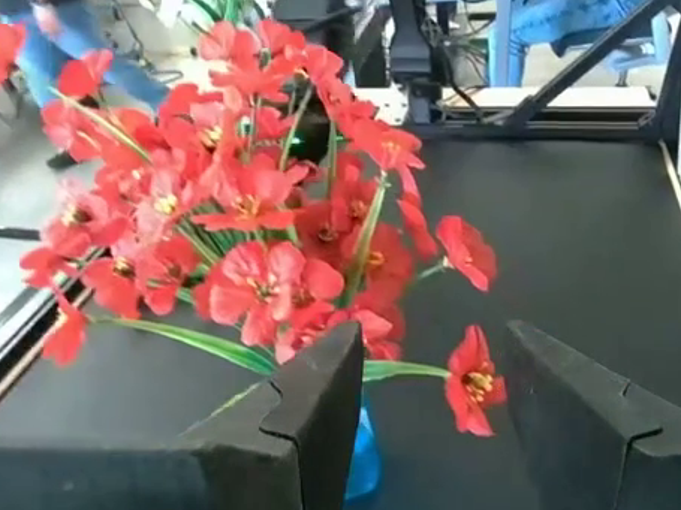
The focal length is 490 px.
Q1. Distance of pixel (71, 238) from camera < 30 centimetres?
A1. yes

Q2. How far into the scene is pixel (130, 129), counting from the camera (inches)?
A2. The z-distance from the camera to pixel (130, 129) is 8.9 inches.

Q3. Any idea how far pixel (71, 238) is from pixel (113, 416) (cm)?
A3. In the real scene, pixel (71, 238) and pixel (113, 416) are separated by 35.7 centimetres, point to point.

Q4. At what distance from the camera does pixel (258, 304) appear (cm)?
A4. The camera sees pixel (258, 304) at a depth of 15.6 centimetres.

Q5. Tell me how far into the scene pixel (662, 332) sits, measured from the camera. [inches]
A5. In this image, the depth of pixel (662, 332) is roughly 17.2 inches.

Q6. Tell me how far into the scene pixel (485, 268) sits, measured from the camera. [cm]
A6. Pixel (485, 268) sits 17.6 centimetres from the camera.

